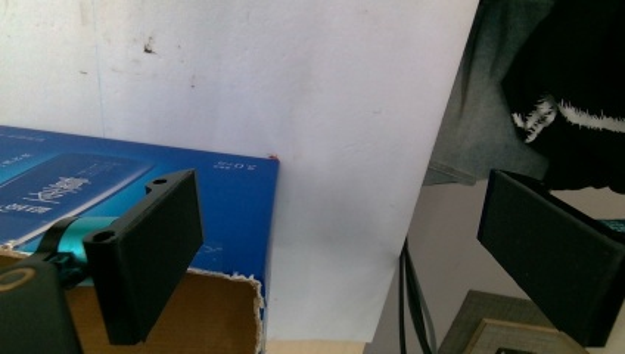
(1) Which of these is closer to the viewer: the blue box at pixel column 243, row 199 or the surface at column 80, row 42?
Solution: The blue box at pixel column 243, row 199
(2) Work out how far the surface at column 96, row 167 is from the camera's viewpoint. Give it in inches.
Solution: 8.8in
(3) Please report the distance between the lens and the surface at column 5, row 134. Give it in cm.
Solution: 25.6cm
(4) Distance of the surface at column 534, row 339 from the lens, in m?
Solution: 1.520m
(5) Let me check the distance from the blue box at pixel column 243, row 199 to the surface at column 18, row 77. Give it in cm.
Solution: 22.4cm
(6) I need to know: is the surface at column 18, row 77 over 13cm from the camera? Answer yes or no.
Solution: Yes
